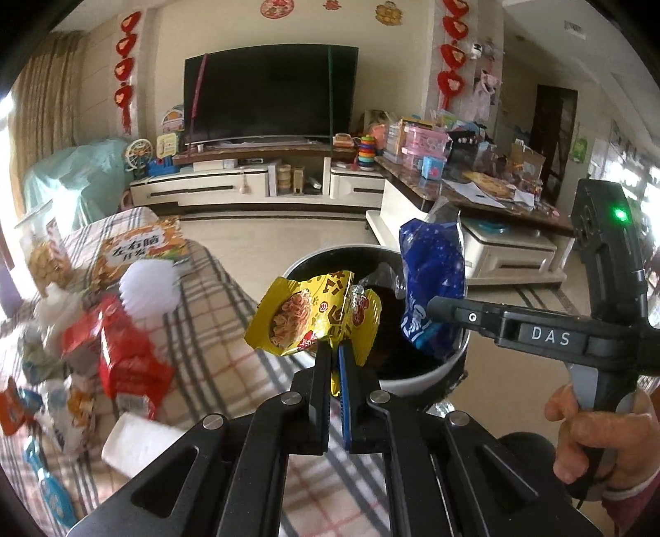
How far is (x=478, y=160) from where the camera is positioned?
1.13m

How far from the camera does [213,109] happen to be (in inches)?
48.72

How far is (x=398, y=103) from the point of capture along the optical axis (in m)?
1.48

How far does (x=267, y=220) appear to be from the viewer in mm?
1530

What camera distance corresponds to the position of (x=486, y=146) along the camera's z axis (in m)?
1.08

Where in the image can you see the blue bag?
[433,281]

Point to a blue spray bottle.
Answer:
(50, 492)

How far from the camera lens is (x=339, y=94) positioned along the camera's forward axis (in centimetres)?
127.1

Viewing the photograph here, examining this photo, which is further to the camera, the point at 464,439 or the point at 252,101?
the point at 252,101

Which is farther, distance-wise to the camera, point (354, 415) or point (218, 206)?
point (218, 206)

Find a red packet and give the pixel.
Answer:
[128,355]

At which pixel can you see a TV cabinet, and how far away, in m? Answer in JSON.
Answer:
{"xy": [256, 186], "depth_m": 1.454}

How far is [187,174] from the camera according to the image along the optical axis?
1354 millimetres

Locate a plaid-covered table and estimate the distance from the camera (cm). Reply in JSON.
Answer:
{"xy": [215, 331], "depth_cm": 16.4}

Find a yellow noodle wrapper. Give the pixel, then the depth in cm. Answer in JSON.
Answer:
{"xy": [305, 318], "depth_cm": 12.5}

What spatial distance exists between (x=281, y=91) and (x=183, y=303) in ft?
5.31

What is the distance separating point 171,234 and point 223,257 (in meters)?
0.99

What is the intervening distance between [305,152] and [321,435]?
1.57 meters

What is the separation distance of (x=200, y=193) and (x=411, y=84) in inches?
65.97

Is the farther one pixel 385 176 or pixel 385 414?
pixel 385 176

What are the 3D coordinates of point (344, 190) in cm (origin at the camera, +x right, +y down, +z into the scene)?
(6.8, -57.7, 151.1)

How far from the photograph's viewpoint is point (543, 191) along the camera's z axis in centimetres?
124.0

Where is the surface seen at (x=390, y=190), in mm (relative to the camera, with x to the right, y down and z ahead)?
(301, -487, 1252)
